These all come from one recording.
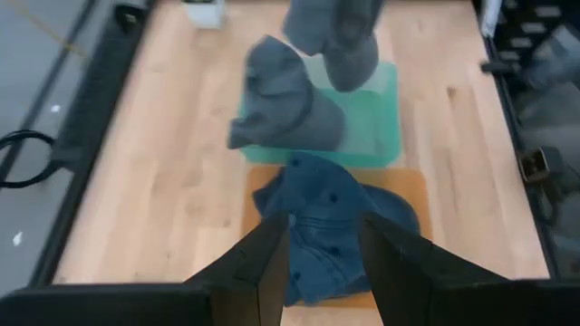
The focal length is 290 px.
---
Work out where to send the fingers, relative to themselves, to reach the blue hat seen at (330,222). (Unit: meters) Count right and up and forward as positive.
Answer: (0.035, -0.125, 0.206)
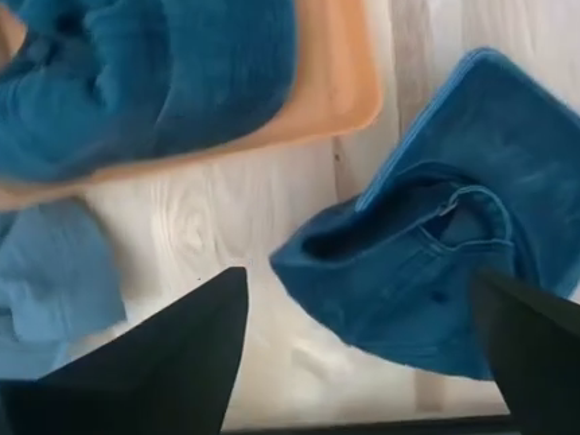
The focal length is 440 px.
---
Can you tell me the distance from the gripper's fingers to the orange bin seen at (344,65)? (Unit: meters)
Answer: 0.216
